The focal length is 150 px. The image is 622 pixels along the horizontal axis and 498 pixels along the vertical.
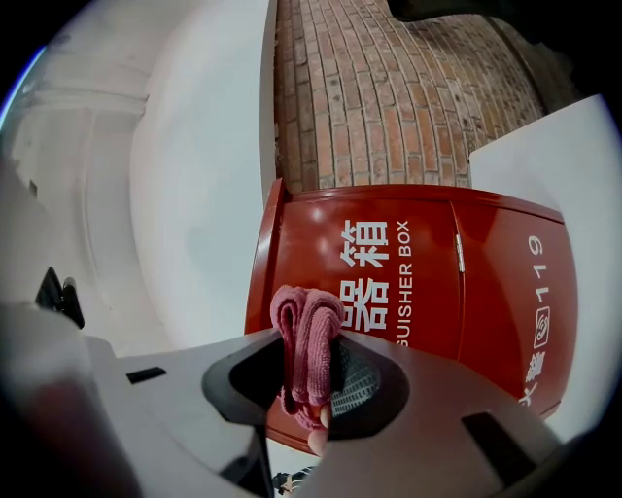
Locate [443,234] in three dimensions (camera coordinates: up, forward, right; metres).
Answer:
(0.020, 0.114, 0.135)

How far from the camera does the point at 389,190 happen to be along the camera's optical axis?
0.142 metres

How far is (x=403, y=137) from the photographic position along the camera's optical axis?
13.88 inches

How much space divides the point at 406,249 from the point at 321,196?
0.352ft

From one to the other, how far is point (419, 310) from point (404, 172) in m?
0.473

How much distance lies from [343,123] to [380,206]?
0.485 m

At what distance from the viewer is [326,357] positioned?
0.073 metres

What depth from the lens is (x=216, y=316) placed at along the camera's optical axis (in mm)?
657

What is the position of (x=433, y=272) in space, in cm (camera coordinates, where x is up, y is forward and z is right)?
(-1.6, 11.0, 11.6)

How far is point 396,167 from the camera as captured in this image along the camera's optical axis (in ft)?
1.283

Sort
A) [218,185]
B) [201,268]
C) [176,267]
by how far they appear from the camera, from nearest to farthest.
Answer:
[218,185] → [201,268] → [176,267]

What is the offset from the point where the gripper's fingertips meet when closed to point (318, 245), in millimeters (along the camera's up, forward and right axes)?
(63, 42, 18)

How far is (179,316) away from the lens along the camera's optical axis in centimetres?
85.9

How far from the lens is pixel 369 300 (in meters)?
0.122

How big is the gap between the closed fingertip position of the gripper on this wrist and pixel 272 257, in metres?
0.079

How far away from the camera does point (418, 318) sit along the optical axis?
10.5 cm

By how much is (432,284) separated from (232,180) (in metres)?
0.557

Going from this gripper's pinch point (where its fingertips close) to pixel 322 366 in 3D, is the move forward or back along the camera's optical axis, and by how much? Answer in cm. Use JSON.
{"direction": "back", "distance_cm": 3.5}

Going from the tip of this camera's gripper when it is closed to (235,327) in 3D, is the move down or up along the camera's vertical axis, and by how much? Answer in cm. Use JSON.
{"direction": "down", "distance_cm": 29.1}

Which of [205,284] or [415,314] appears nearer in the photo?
[415,314]

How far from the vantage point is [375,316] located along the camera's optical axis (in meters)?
0.116

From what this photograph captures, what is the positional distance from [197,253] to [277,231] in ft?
2.027

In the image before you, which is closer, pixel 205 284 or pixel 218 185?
pixel 218 185

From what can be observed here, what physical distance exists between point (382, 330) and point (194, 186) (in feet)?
2.431

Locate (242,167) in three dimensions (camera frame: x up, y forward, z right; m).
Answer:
(0.280, 0.407, -0.208)

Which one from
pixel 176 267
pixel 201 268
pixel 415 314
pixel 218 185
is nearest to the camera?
pixel 415 314

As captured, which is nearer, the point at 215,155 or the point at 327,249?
the point at 327,249
